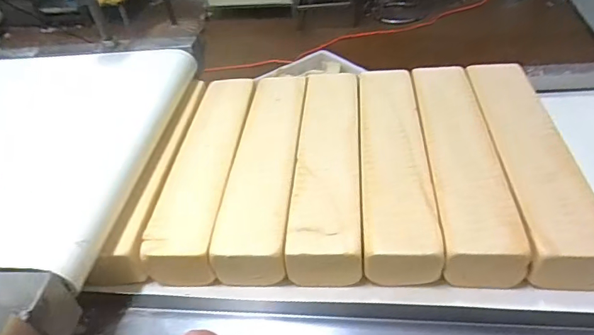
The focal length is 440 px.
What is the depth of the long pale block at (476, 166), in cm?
54.3
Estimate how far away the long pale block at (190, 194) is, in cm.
58.8
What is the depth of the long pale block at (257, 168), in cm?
57.7
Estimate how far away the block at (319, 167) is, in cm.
56.8
